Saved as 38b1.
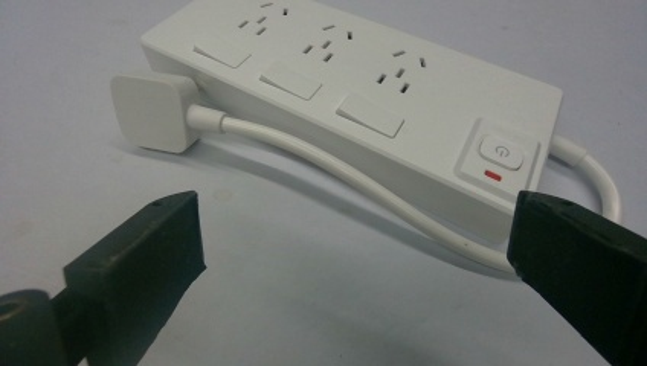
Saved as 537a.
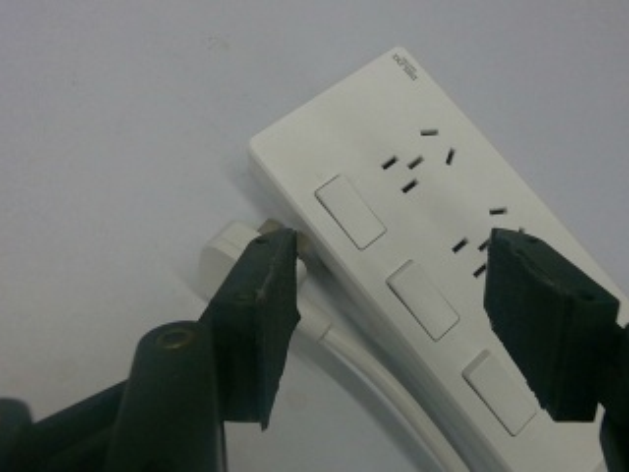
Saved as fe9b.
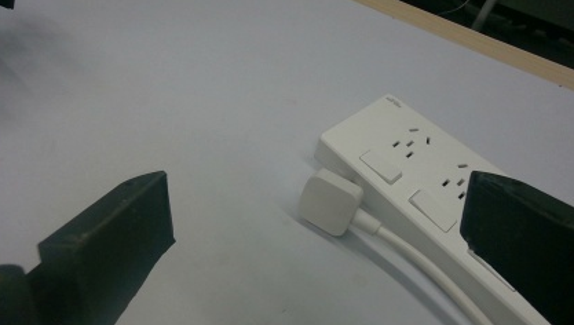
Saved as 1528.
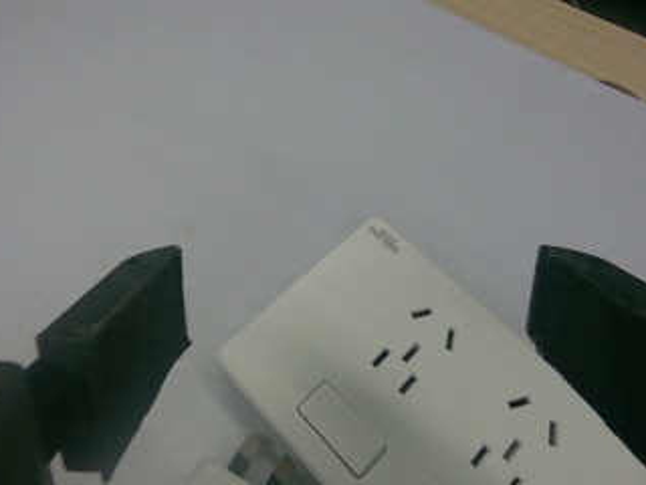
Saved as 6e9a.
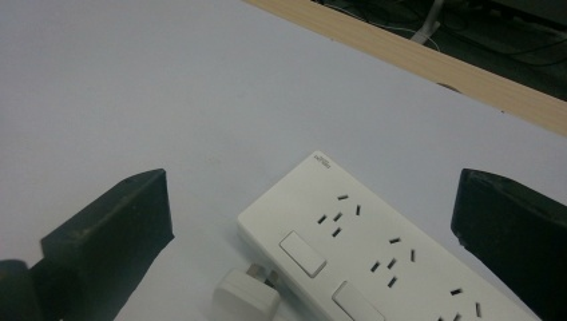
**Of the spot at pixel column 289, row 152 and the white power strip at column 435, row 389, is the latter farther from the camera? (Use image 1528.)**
No

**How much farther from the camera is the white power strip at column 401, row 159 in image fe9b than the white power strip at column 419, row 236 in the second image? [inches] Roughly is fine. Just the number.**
2

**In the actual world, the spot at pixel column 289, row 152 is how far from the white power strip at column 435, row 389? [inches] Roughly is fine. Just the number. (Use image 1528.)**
5

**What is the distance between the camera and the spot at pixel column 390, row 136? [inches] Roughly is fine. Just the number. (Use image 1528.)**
9

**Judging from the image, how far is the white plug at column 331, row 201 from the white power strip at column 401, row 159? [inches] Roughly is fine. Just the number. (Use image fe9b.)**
3

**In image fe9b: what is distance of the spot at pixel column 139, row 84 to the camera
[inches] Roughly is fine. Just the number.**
11

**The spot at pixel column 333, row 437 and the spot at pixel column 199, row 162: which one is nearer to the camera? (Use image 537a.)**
spot at pixel column 333, row 437

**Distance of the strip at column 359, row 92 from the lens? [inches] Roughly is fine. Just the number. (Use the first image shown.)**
6

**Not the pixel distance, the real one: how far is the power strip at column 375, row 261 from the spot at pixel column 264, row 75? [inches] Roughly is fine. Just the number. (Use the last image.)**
9

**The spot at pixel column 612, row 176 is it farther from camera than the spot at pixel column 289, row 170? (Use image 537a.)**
Yes

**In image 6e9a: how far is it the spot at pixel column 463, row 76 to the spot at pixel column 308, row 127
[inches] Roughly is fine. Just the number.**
9

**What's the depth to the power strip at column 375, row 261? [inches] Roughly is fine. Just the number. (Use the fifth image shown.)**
7

